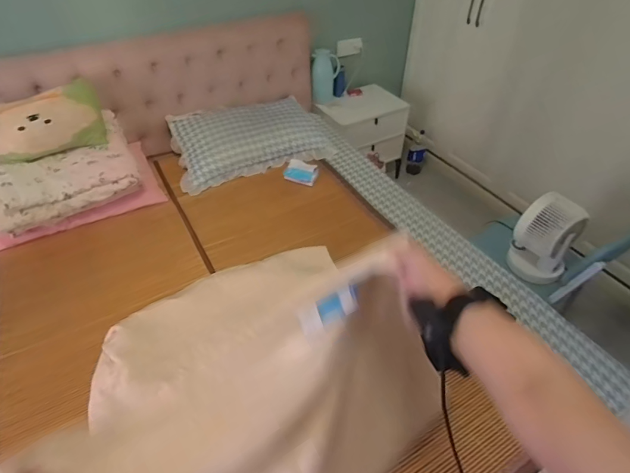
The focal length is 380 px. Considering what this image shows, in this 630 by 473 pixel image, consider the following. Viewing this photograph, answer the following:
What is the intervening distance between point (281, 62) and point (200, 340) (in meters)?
1.628

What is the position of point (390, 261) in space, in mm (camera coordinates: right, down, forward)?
(128, 42, 652)

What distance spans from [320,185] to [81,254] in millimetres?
1055

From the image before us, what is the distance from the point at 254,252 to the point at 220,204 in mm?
312

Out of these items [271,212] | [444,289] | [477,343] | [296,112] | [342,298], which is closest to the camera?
[477,343]

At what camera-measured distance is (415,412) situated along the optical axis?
88.8 centimetres

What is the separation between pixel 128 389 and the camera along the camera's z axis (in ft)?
3.556

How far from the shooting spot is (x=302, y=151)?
6.740 ft

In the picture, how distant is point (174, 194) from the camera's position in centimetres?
179.5

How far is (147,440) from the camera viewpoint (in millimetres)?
993

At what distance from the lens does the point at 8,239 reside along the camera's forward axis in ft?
4.927

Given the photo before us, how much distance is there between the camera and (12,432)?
109.1cm

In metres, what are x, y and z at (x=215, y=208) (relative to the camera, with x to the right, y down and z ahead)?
(-0.457, -0.127, 1.753)

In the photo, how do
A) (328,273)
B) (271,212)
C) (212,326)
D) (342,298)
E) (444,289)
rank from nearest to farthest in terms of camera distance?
(444,289) < (342,298) < (212,326) < (328,273) < (271,212)

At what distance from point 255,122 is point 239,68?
312mm

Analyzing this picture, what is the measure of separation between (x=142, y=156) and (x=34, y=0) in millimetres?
865

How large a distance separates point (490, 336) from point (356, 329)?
18.02 inches

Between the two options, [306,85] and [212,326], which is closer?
[212,326]

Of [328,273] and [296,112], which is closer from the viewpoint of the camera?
[328,273]

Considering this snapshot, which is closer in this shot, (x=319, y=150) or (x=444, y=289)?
(x=444, y=289)

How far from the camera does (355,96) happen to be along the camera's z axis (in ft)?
8.515

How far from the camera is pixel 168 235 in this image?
5.363ft

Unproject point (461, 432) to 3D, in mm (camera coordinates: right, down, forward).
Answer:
(358, 480, 936)
